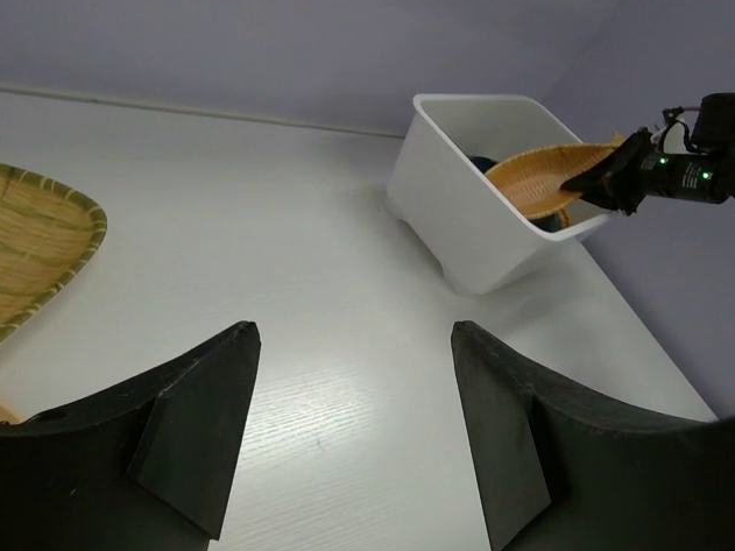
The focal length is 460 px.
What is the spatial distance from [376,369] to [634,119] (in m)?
0.688

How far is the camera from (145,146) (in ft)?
1.920

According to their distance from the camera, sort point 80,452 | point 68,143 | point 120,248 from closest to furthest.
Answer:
point 80,452, point 120,248, point 68,143

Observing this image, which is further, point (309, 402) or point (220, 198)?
point (220, 198)

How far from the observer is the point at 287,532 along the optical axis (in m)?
0.377

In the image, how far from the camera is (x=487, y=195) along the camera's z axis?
544 millimetres

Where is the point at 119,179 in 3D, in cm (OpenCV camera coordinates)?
(-29.1, -11.2, 53.5)

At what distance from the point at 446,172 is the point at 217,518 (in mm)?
527

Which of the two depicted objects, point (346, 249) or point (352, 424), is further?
point (346, 249)

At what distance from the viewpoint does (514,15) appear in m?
0.774

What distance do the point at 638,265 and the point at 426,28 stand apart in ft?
1.848

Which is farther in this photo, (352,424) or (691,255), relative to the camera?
(691,255)

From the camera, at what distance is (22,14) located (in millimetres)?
519

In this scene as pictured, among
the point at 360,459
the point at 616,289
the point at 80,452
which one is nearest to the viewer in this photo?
the point at 80,452

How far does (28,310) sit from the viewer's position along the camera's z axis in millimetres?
370

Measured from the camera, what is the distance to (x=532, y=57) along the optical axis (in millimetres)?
870

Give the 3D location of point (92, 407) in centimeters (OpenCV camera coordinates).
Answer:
(-4.8, 2.3, 7.9)

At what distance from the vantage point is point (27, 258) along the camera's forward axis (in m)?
0.423

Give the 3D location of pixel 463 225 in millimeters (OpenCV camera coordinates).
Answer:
(124, -65, 593)

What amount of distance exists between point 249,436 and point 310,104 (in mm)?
557

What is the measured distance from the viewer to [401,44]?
740mm

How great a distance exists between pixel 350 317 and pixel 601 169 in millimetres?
406

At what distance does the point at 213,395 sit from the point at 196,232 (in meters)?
0.462
